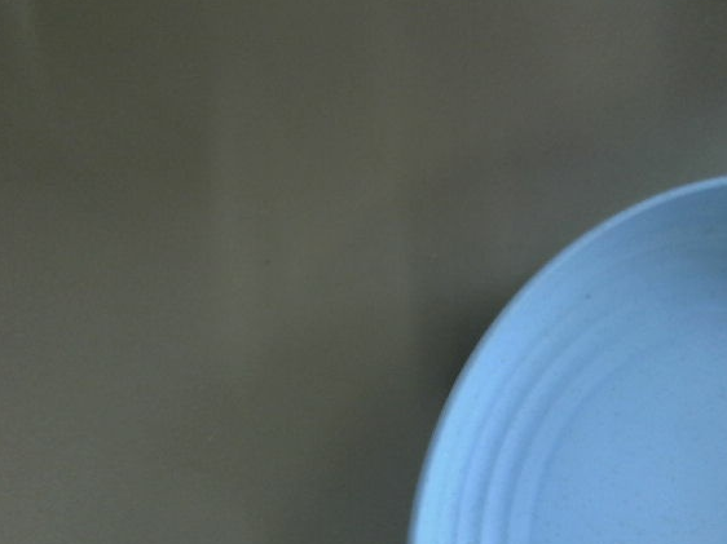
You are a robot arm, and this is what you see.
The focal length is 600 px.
**From this vantage point, how far off is the point at (668, 97)? Answer in a sentence.**
Its depth is about 204 mm.

**Depth of the point at (144, 193) from the viewer? Tell me briefly.**
Depth: 195 mm.

**Would the point at (325, 507) be more than 500 mm from the camera in this shot?**
nope

**For the log: distance between the point at (221, 518) and the point at (704, 242)? Answer in a sentence.**
I get 174 mm.

**Tell me the distance from the viewpoint to the point at (483, 14). Answer in a sentence.**
Its depth is about 202 mm.

**How much distance separates the camera from the point at (221, 518)? Answer in a sentence.**
It's roughly 190 mm from the lens.

